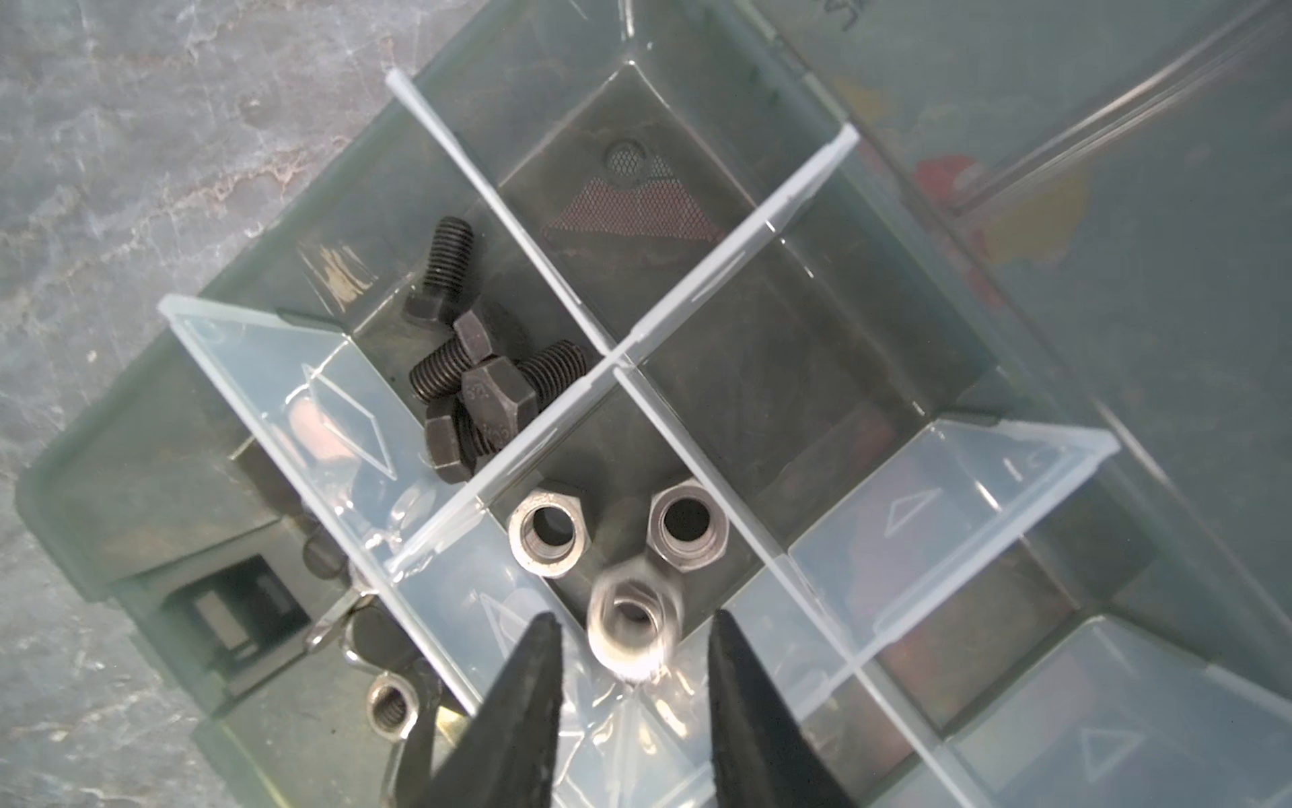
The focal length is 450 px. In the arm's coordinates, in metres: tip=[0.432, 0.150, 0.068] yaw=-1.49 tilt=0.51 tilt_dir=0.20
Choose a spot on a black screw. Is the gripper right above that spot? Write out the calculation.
Black screw: at (433, 304)
Going straight down, the gripper lands at: (640, 573)
Offset right in the picture ≈ -0.058 m
Offset up in the picture ≈ 0.074 m
Picture right, in the arm's axes = (cos(yaw), sin(yaw)) = (cos(-1.49), sin(-1.49)) = (0.081, -0.997)
Picture up, in the arm's axes = (-sin(yaw), cos(yaw)) = (0.997, 0.081)
Move = offset right · picture right + offset up · picture up = -0.058 · (0.081, -0.997) + 0.074 · (0.997, 0.081) = (0.069, 0.064) m
Target = tip + move = (0.432, 0.150) + (0.069, 0.064) = (0.501, 0.214) m
Length of the move = √(0.069² + 0.064²) = 0.094 m
Lined up (within 0.02 m)? 0.094 ≥ 0.02, so no
